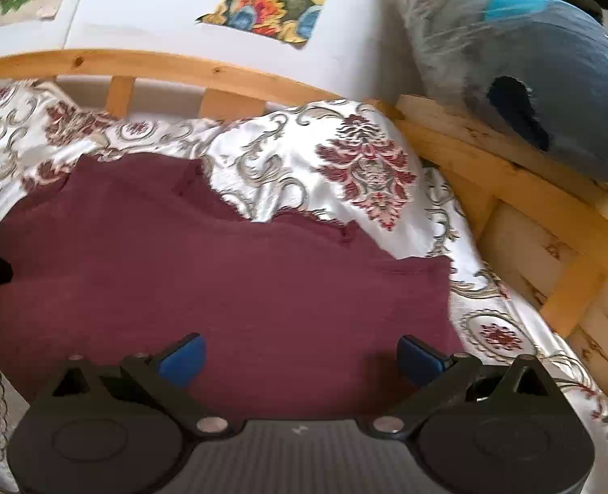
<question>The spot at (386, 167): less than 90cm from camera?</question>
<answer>Yes</answer>
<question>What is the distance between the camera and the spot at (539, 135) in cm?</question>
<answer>About 23.3cm</answer>
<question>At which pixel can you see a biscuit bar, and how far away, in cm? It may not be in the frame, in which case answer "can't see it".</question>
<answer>can't see it</answer>
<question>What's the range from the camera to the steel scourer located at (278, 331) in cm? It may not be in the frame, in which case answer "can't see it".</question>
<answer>can't see it</answer>
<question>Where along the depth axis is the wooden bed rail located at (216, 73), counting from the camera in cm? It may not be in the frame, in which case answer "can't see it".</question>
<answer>About 47.2cm</answer>
